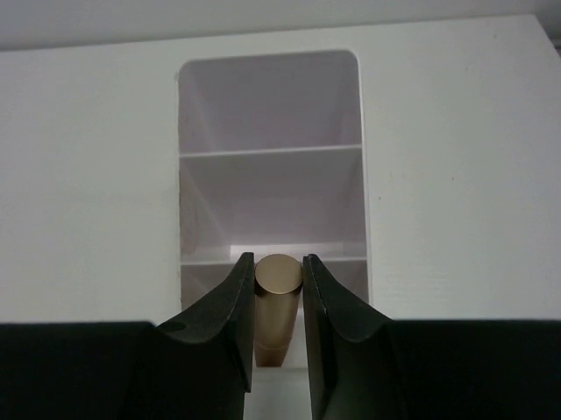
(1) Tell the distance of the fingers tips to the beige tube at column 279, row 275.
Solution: Measured from the fingertips, the beige tube at column 279, row 275 is 1.9 centimeters away.
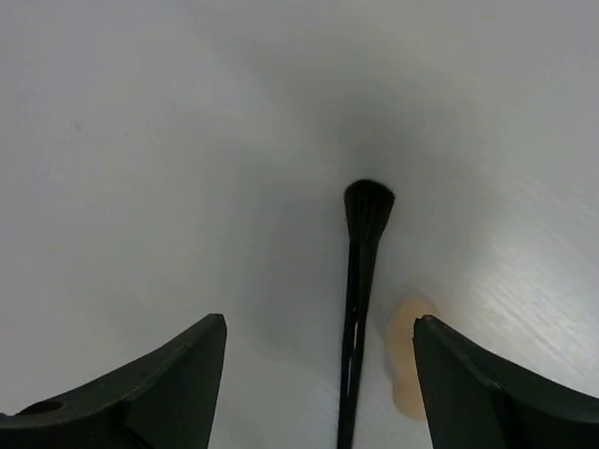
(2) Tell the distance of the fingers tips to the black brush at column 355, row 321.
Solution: Measured from the fingertips, the black brush at column 355, row 321 is 9.0 centimeters away.
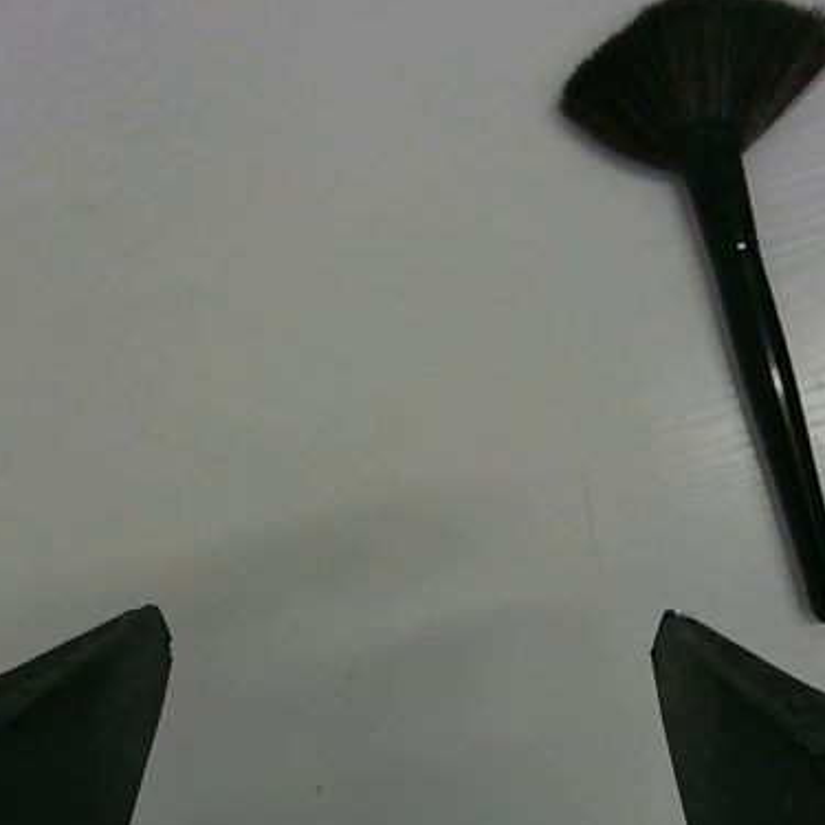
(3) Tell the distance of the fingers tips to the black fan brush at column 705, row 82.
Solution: Measured from the fingertips, the black fan brush at column 705, row 82 is 19.7 centimeters away.
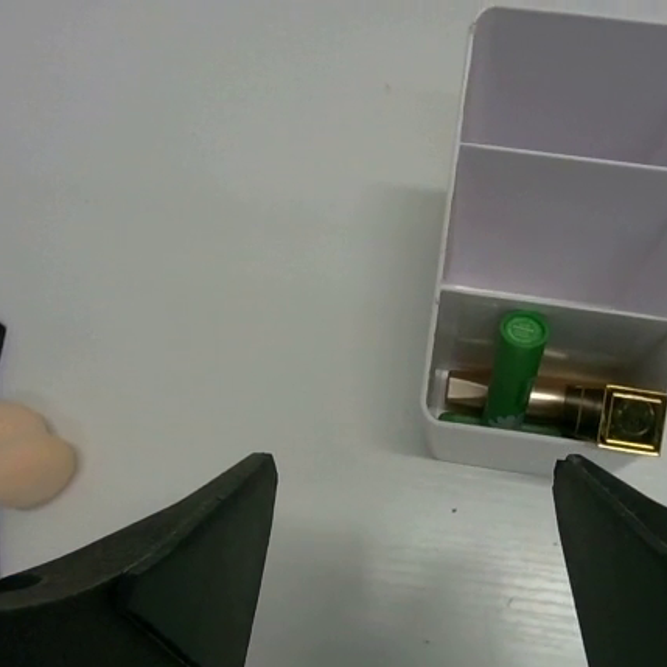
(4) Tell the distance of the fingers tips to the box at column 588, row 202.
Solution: Measured from the fingertips, the box at column 588, row 202 is 15.3 centimeters away.
